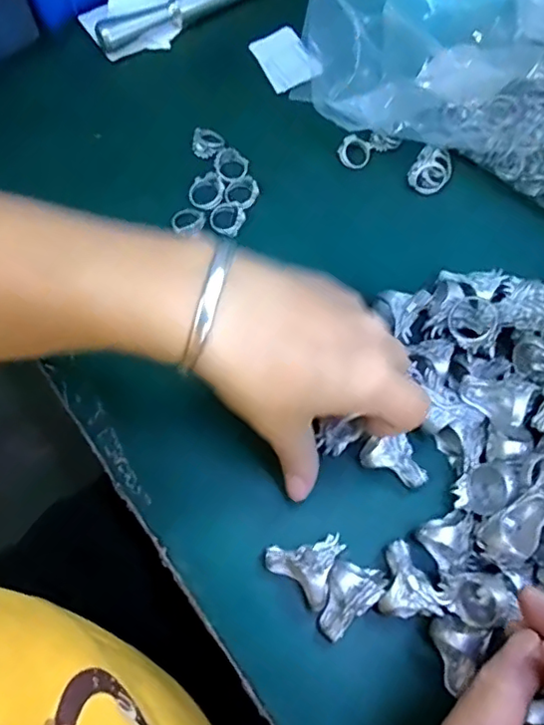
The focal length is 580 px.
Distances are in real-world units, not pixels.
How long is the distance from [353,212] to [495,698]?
0.935 ft

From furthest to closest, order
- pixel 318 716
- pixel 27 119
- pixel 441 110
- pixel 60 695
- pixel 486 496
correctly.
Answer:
pixel 27 119 → pixel 441 110 → pixel 486 496 → pixel 318 716 → pixel 60 695

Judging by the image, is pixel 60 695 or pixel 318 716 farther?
pixel 318 716

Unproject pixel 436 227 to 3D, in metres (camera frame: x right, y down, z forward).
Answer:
(0.111, -0.091, 0.390)

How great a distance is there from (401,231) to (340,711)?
0.934 ft

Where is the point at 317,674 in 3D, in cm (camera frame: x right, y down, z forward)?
(2.2, 15.3, 28.3)

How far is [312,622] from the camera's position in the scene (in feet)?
0.953

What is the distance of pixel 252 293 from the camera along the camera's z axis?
0.222 meters

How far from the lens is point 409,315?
0.336 meters

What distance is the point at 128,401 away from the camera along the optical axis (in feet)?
1.089

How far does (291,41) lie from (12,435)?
34.32 inches

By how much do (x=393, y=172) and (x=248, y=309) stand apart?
0.219 m

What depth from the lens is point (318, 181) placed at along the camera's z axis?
389mm

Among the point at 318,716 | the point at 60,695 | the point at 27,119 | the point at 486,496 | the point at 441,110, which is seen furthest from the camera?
the point at 27,119

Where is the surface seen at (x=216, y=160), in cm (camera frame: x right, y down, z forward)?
(-3.7, -13.6, 38.8)

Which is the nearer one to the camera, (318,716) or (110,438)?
(318,716)

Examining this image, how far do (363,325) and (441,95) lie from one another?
196 mm

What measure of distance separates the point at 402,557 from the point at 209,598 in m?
0.099

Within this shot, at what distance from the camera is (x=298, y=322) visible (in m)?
0.227

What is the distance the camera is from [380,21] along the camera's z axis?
33.6 cm

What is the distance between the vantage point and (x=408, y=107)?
35.6 cm

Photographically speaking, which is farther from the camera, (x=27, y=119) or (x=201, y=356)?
(x=27, y=119)

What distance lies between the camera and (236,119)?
40.8cm
